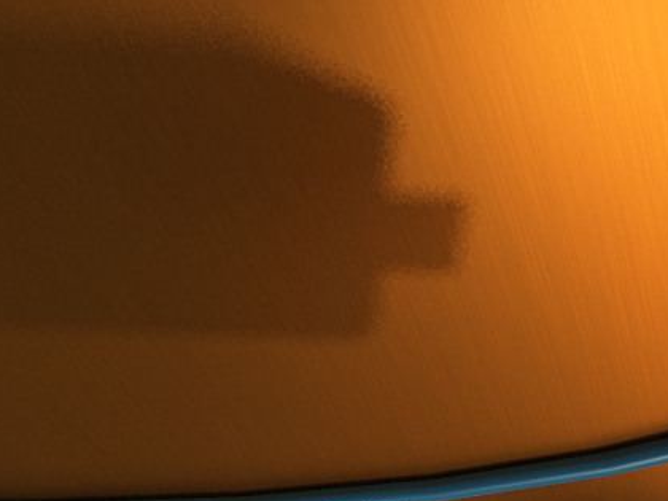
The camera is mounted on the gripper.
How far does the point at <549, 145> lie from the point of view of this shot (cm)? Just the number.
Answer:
13.3
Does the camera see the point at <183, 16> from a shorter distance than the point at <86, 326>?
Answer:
Yes.
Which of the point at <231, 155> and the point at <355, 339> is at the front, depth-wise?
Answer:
point at <231, 155>
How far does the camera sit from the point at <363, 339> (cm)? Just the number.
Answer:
15.8
